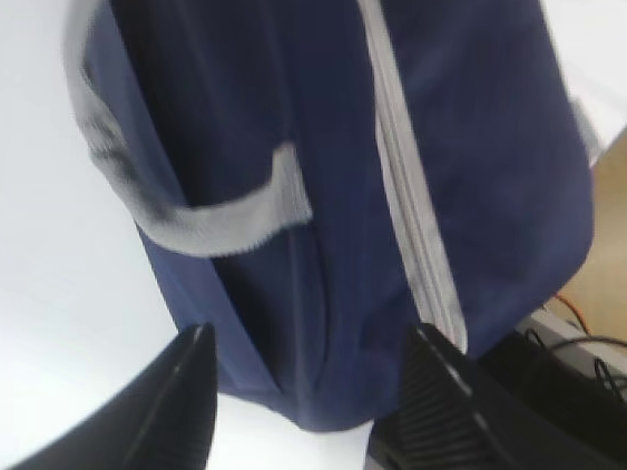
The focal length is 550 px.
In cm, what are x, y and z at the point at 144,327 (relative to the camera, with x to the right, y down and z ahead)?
(-10.8, 5.9, 35.1)

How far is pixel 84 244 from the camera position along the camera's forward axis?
34.6 centimetres

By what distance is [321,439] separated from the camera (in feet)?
1.215

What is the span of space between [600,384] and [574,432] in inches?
3.11

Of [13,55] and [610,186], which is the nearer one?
[13,55]

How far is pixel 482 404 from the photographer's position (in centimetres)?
8.5

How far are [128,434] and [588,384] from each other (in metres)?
0.790

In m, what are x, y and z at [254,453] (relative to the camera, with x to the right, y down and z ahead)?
(-0.038, 0.142, 0.361)

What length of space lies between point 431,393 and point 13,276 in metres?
0.316

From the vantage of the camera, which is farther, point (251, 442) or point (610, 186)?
point (610, 186)

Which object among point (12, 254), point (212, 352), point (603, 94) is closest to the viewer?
point (212, 352)

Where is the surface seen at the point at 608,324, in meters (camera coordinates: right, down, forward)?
(0.666, 0.202, 1.274)

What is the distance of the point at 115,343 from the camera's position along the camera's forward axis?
1.139 feet

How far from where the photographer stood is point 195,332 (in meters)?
0.110

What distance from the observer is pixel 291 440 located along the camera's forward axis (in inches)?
14.41

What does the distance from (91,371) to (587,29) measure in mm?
428

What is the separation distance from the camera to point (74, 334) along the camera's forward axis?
0.343 m

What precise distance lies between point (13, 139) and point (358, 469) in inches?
12.16

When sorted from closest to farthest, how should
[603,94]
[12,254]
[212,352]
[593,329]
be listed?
[212,352]
[12,254]
[603,94]
[593,329]

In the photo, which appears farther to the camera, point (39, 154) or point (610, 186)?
point (610, 186)

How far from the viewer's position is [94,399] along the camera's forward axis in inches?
13.53

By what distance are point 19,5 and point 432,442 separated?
0.370m

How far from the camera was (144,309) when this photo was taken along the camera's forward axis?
351mm
